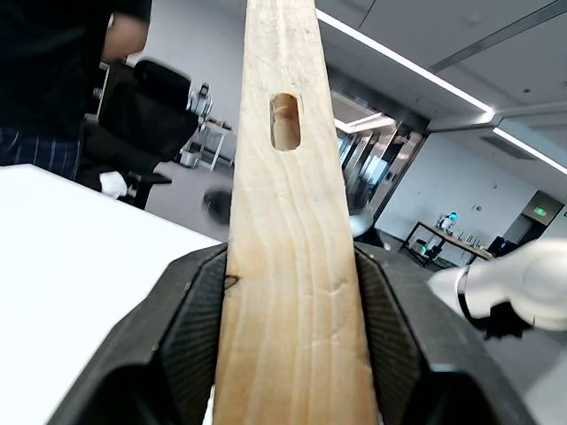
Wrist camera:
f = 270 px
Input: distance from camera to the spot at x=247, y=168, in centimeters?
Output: 9.4
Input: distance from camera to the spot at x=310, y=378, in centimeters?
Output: 6.9
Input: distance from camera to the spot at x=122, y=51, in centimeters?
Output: 76.9
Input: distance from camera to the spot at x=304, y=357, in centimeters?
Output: 7.1
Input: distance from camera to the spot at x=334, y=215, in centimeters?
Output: 8.8
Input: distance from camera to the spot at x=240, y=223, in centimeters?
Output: 8.6
